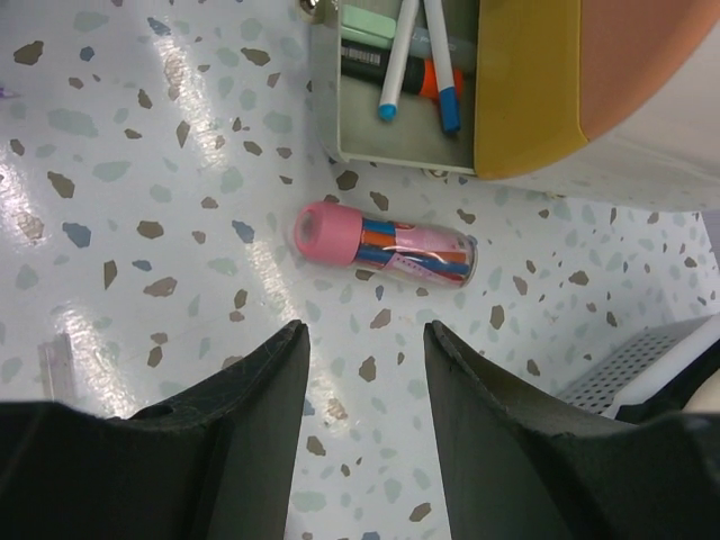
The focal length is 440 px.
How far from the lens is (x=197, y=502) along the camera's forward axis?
0.200ft

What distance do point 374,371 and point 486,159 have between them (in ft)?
0.595

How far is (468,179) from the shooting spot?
38.5cm

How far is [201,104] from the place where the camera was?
1.009 feet

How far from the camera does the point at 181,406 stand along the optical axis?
3.04 inches

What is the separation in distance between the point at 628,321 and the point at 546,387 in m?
0.123

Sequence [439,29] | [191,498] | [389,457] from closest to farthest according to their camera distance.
[191,498] → [439,29] → [389,457]

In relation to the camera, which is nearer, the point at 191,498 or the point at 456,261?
the point at 191,498

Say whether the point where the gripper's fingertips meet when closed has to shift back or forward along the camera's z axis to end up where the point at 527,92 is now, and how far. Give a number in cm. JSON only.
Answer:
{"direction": "forward", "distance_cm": 8.3}

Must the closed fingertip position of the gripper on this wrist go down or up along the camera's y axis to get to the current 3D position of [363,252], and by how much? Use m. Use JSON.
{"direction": "up", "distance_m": 0.035}

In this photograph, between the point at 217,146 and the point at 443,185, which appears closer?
the point at 217,146

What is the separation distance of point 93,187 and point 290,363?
243 millimetres

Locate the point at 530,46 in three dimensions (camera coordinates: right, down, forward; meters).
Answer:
(0.085, -0.121, 0.231)

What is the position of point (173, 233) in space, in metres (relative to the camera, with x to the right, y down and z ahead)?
(-0.133, -0.030, 0.299)

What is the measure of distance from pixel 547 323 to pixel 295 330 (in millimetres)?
340

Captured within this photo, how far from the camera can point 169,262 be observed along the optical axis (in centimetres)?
29.8

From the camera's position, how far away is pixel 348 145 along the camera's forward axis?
0.308m

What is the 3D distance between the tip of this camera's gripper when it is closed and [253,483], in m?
0.074

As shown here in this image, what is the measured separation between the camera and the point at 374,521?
34.7cm

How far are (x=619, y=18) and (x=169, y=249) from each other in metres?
0.281

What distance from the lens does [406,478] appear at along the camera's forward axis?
1.174 ft

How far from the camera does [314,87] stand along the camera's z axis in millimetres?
306

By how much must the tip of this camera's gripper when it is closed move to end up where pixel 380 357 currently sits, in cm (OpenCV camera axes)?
(1.1, 4.6, 20.3)

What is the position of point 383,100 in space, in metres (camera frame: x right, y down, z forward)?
(0.010, -0.122, 0.306)

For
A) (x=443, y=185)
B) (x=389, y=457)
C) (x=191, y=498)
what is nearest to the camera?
(x=191, y=498)

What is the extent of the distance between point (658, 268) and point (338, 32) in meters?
0.415

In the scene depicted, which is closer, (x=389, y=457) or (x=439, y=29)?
(x=439, y=29)
